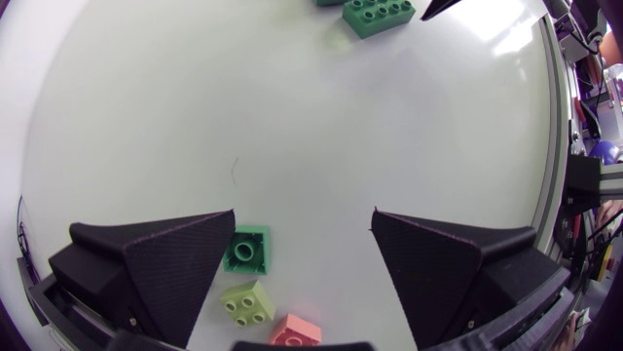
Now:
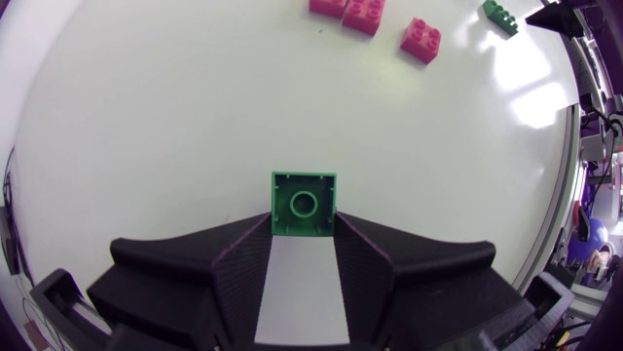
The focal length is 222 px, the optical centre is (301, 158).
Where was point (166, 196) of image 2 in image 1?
[175, 161]
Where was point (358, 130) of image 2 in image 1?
[339, 54]
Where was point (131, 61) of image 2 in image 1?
[125, 63]
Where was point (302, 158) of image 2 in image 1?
[295, 87]
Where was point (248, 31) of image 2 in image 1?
[225, 8]
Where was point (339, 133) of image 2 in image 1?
[322, 60]
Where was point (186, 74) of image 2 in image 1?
[178, 54]
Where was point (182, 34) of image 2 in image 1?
[168, 27]
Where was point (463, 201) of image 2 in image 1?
[460, 100]
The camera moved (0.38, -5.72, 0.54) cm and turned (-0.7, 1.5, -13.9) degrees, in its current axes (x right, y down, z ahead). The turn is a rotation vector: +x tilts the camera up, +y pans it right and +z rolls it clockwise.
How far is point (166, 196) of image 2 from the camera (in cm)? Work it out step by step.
Same point in image 1: (175, 161)
Lens distortion: too large to triangulate
Depth ≈ 15.8 cm
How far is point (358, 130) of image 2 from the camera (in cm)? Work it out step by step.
Same point in image 1: (339, 54)
Lens distortion: too large to triangulate
Depth ≈ 16.2 cm
